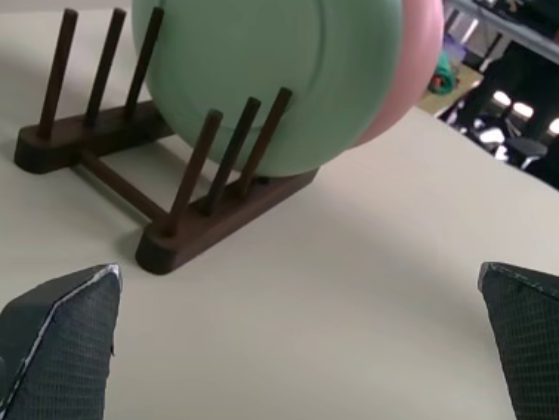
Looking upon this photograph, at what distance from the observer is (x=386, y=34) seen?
32.2 cm

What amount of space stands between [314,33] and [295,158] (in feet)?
0.253

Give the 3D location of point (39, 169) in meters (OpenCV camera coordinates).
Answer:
(-0.142, -0.024, 0.339)

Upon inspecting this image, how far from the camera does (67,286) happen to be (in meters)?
0.083

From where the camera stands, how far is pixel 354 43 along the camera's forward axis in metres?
0.322

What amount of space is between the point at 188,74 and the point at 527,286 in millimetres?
299

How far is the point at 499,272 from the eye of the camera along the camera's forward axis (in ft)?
0.331

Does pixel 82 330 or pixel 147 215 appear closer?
pixel 82 330

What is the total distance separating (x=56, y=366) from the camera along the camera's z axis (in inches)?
2.81

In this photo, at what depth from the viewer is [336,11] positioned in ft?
1.046

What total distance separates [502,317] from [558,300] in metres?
0.019

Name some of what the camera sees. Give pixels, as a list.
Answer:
- rack (161, 173)

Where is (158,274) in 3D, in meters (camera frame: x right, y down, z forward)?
(-0.066, 0.035, 0.314)

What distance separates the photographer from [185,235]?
12.52 inches

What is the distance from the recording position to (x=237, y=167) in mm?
385

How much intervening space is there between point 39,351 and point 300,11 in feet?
0.943

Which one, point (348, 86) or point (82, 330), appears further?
point (348, 86)
